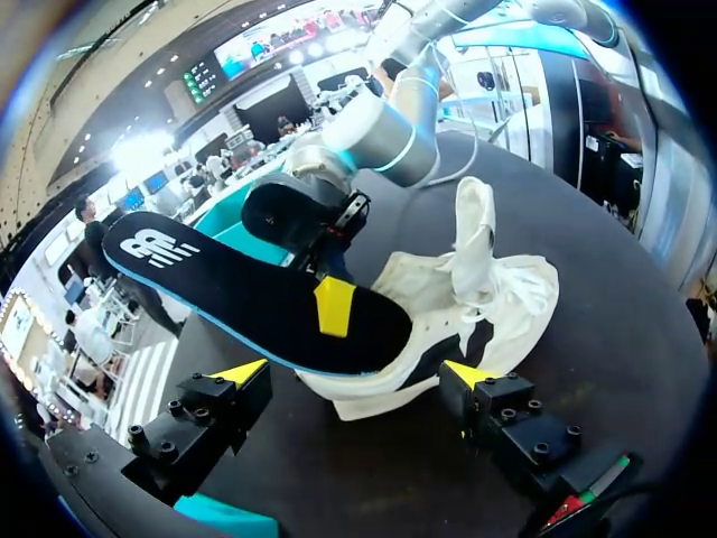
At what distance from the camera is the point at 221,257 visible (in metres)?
0.14

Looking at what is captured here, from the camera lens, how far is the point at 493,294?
16.2 centimetres

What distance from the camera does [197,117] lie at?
4.30 m

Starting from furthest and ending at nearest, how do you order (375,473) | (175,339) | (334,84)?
(334,84), (175,339), (375,473)

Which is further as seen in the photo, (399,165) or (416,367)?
(399,165)

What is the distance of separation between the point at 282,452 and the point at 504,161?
2.457 feet

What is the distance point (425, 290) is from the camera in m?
0.20

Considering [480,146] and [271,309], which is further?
[480,146]

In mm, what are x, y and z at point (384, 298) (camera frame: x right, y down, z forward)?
(23, 19, 188)

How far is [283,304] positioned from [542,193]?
0.51 m

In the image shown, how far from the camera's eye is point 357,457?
18.4cm

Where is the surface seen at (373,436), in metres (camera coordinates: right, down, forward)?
(0.017, 0.162, 0.197)

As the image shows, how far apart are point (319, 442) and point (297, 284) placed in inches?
6.99

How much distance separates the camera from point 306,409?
241 mm

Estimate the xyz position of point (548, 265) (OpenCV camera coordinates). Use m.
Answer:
(0.205, -0.010, 0.192)

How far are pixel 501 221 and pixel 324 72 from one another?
619.9 centimetres

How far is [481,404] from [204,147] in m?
6.81

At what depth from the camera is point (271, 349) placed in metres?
0.13

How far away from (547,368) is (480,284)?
0.476ft

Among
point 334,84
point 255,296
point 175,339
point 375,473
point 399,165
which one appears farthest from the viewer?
point 334,84

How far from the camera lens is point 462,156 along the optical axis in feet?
1.92

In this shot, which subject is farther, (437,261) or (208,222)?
(208,222)

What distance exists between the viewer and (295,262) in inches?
8.73
